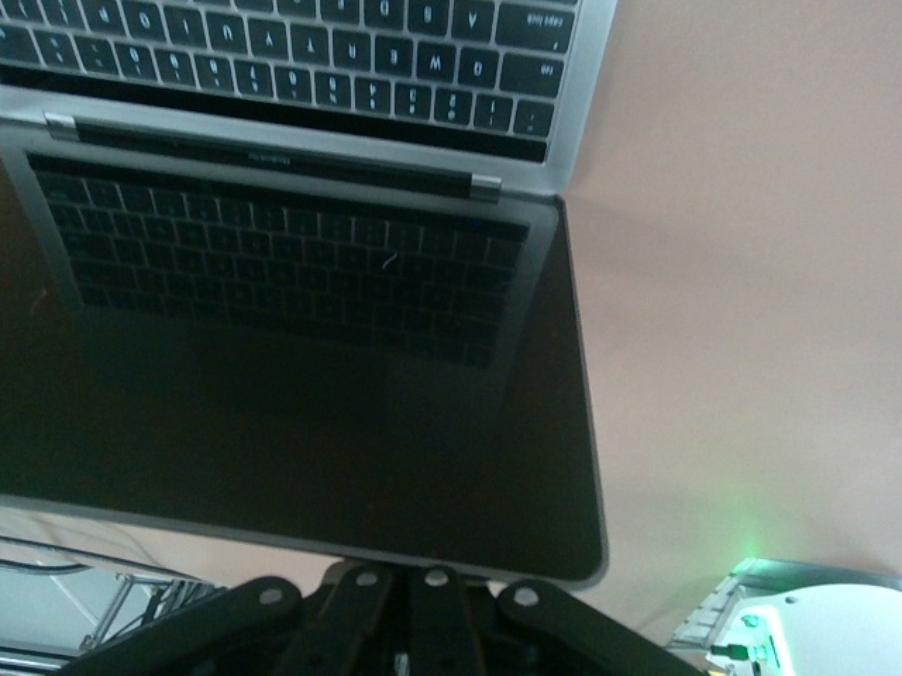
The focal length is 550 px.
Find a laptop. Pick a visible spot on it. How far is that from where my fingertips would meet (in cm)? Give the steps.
Where the fingertips would meet: at (418, 538), depth ≈ 16.4 cm
Laptop: at (296, 211), depth ≈ 23.9 cm
Forward = object depth - fingertip depth = 23.9 - 16.4 = 7.5 cm
Right of the fingertips ≈ -5.9 cm
Down from the fingertips ≈ -11.6 cm
Total distance = sqrt(forward^2 + right^2 + down^2) = sqrt(7.5^2 + (-5.9)^2 + (-11.6)^2) = 15.0 cm
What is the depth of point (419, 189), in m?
0.267
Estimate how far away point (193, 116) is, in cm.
26.7
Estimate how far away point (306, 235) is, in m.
0.225
